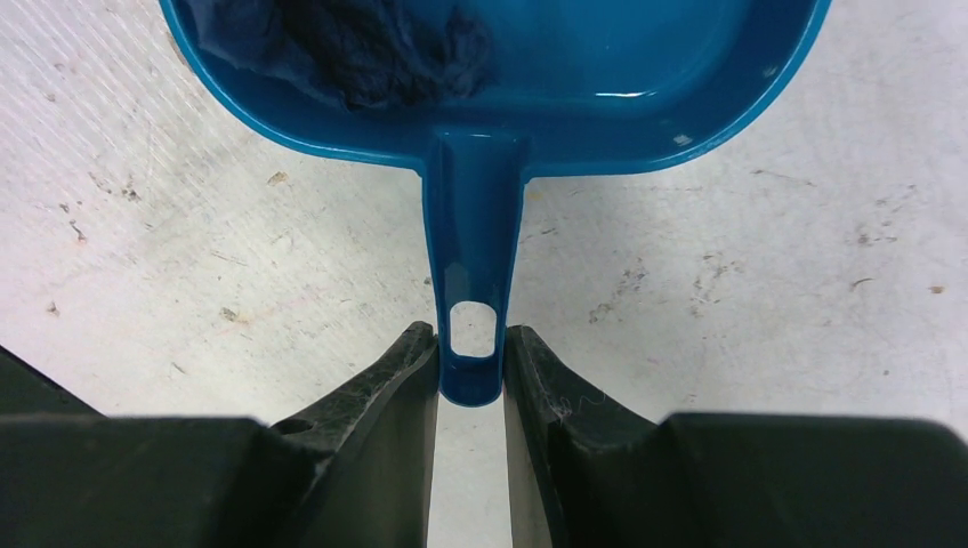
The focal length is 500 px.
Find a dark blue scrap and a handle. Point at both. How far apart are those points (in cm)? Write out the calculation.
Dark blue scrap: pixel (347, 48), depth ≈ 10.3 cm
Handle: pixel (472, 174), depth ≈ 10.6 cm
Offset across the image ≈ 3.7 cm
Depth offset = 10.6 - 10.3 = 0.3 cm
Total distance = √(offset across the image² + depth offset²) = √(3.7² + 0.3²) = 3.7 cm
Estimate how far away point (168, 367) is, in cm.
21.0
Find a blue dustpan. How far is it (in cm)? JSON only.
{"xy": [636, 79], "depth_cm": 11.0}
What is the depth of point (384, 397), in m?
0.09
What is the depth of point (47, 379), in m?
0.22
